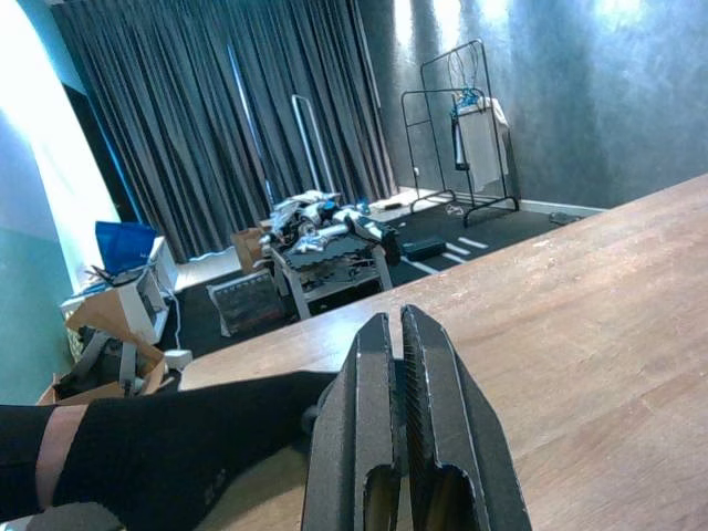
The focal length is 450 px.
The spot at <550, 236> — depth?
79.5 centimeters

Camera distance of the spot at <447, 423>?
7.1 centimeters

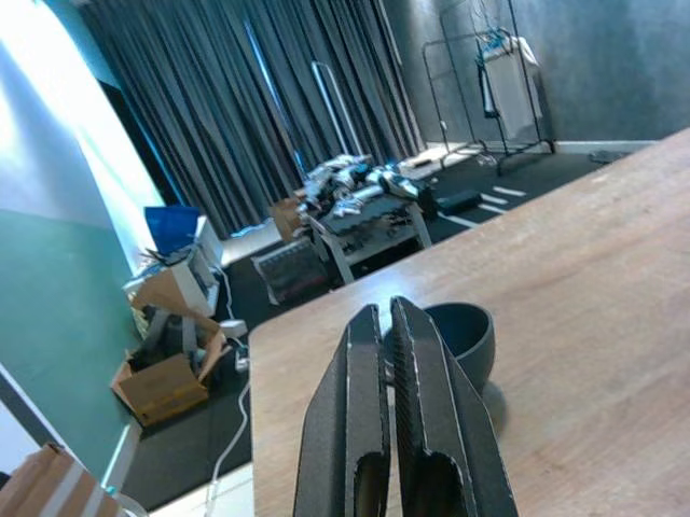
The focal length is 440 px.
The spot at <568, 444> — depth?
29.2 centimeters

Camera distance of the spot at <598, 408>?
30.9 centimeters

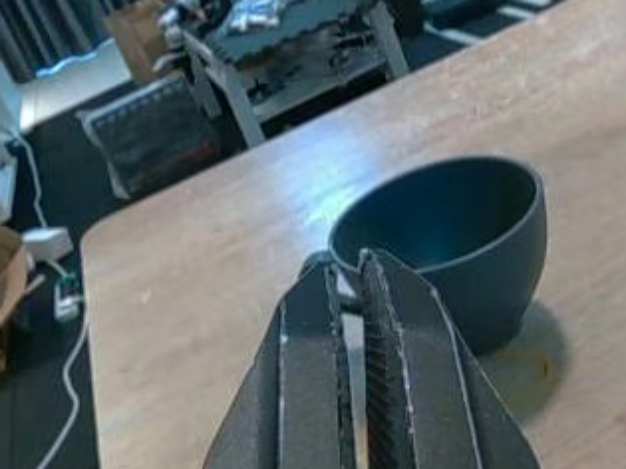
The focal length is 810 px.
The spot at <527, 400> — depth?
33.3 centimeters

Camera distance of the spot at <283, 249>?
51.1 centimeters

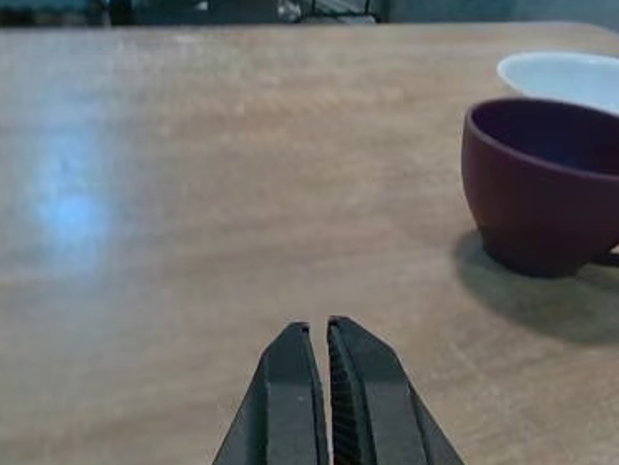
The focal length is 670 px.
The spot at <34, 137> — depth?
40.3 centimeters

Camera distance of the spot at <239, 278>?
29.8 centimeters

